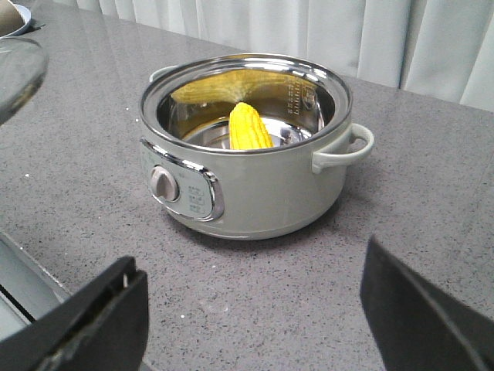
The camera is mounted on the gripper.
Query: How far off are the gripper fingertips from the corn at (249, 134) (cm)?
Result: 33.1 centimetres.
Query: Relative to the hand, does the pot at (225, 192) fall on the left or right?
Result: Left.
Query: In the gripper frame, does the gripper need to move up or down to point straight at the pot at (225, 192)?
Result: Down.
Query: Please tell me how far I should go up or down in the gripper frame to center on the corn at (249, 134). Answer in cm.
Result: Down by 3.8 centimetres.
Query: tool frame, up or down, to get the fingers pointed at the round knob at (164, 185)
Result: Down.
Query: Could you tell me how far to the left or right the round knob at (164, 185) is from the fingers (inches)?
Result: Left by 3.5 inches.
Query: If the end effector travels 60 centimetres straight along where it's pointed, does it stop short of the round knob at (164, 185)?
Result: No.
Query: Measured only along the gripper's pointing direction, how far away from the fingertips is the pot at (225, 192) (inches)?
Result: 9.4 inches.
